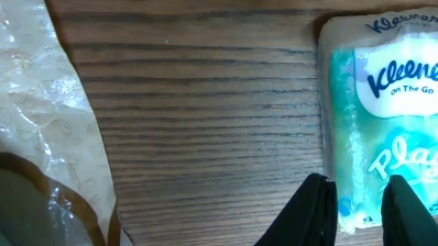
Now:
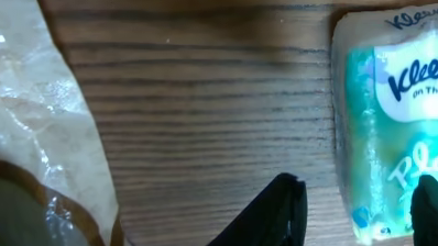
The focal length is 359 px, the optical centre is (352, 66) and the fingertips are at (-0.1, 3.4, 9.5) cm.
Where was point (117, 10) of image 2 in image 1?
[119, 13]
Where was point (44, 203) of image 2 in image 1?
[47, 193]
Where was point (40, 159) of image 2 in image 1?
[43, 152]
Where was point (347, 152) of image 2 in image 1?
[331, 145]
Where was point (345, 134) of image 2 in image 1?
[329, 129]
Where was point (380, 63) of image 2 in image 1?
[360, 63]
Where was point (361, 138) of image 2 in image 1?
[343, 132]
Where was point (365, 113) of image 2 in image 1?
[347, 109]
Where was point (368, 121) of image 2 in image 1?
[349, 116]
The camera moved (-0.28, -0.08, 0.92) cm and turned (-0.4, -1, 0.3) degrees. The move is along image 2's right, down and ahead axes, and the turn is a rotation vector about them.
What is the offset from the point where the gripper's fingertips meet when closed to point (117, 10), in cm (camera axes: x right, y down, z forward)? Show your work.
Same point in image 1: (119, 13)
Lens distortion: small, but the shift is too small to rely on once the turn is undone
Depth by eye ≈ 9.7 cm
Right of the camera = (x - centre x) · depth / focal length = (117 - 352) · 9.7 / 359 = -6.3 cm
Down from the camera = (y - centre y) · depth / focal length = (10 - 66) · 9.7 / 359 = -1.5 cm
Offset = (right, down, depth) - fingertips = (-6.3, -1.5, 9.7) - (-0.1, 3.4, 9.5) = (-6.2, -4.9, 0.2) cm
Between the fingers? no
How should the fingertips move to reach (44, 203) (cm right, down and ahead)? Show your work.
Same point in image 1: (47, 193)
Lens distortion: small
Corrected for the turn = (47, 193) rotated by (0.4, 1, -0.3) degrees = (59, 190)
Shift in x = 59 - 44 = 15 px
Pixels from centre = 59 - 352 = -293 px
Depth = (focal length · move right - pixels from centre · move ahead) / shift = (359 · (-0.28) - (-293) · 0.92) / 15 = (-100.52 - (-269.56)) / 15 = 169.04 / 15 = 11.3 cm
Right of the camera = (x - centre x) · depth / focal length = (44 - 352) · 11.3 / 359 = -9.7 cm
Down from the camera = (y - centre y) · depth / focal length = (203 - 66) · 11.3 / 359 = 4.3 cm
Offset = (right, down, depth) - fingertips = (-9.7, 4.3, 11.3) - (-0.1, 3.4, 9.5) = (-9.6, 0.9, 1.8) cm
Between the fingers? no
